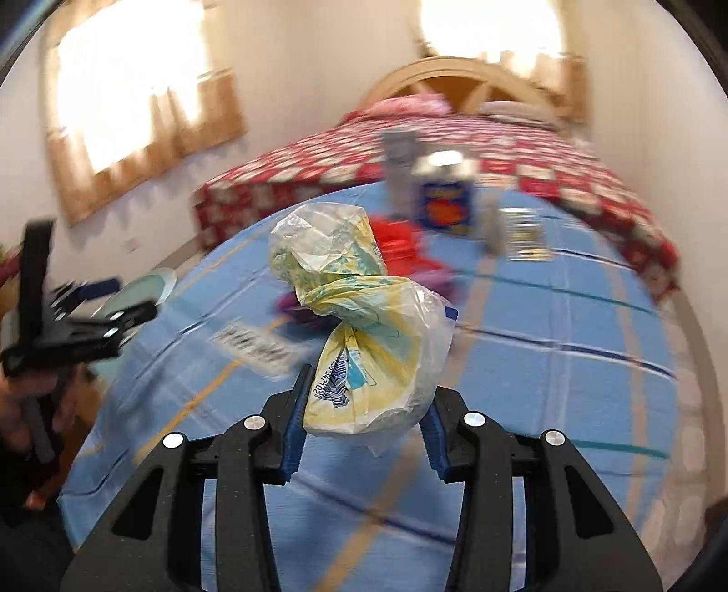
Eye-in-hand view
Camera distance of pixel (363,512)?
Roughly 118 mm from the viewpoint.
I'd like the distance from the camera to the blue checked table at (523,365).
The camera is 175 mm from the blue checked table at (523,365).
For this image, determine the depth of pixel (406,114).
Estimated at 1712 mm.
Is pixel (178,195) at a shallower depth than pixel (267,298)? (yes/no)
no
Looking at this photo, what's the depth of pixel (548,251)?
Pixel (548,251) sits about 271 mm away.
